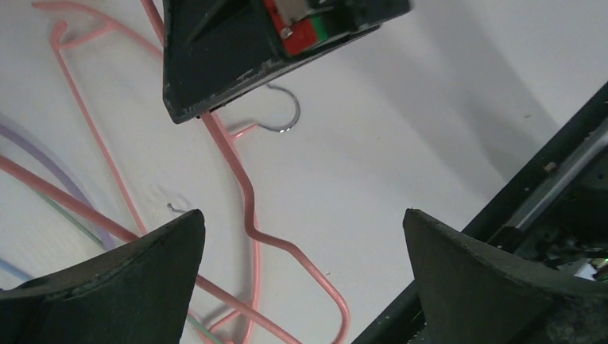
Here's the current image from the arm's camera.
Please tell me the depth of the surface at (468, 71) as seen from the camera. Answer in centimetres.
The depth is 39.7 cm.
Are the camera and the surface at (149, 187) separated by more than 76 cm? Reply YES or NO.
NO
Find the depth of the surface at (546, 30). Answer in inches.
I'd estimate 16.3 in.
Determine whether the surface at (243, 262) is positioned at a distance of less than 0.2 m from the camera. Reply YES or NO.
NO
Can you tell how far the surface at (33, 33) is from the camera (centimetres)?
About 34.7 cm.
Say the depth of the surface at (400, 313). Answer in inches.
Approximately 14.2 in.
